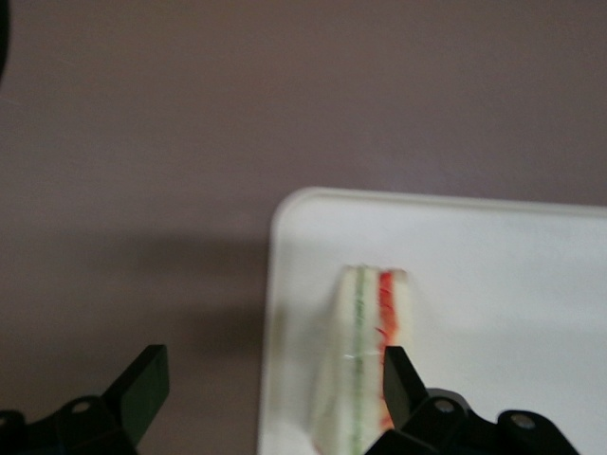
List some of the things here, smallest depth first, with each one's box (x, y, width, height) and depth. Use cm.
wrapped sandwich: [311, 266, 100, 189], 26.7 cm
white plastic tray: [259, 189, 348, 266], 29.0 cm

